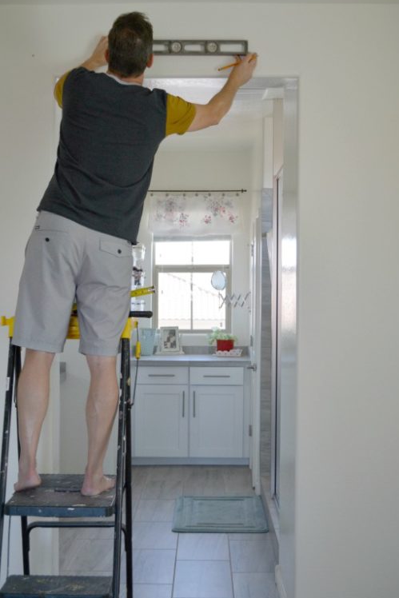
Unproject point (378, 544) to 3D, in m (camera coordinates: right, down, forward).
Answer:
(0.77, 1.05, 3.02)

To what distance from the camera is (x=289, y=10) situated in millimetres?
2979

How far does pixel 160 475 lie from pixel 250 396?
0.99 meters

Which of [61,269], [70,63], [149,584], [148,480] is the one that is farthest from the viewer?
[148,480]

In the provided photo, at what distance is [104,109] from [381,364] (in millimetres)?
1630

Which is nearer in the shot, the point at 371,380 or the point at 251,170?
the point at 371,380

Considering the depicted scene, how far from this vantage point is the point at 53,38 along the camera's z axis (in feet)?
9.78

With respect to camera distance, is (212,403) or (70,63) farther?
(212,403)

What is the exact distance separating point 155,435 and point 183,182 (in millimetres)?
2388

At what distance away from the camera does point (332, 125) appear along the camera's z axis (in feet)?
9.86

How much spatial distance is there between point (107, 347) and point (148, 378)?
380 centimetres

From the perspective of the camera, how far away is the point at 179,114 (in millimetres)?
2329

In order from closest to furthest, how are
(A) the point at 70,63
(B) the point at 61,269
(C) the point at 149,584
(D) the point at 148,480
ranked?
(B) the point at 61,269, (A) the point at 70,63, (C) the point at 149,584, (D) the point at 148,480

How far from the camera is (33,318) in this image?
220 cm

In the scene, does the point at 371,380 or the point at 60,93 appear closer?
the point at 60,93

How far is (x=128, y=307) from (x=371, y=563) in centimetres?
163

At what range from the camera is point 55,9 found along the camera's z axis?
9.77ft

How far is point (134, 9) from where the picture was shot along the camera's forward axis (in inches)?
117

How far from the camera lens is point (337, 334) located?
9.92 ft

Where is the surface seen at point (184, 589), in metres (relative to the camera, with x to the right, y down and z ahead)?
(-0.08, 1.48, 3.58)

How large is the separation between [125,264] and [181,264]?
4.59m

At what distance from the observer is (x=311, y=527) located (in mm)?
3018

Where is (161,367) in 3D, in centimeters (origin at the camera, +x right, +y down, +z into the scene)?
(-32, 58, 600)
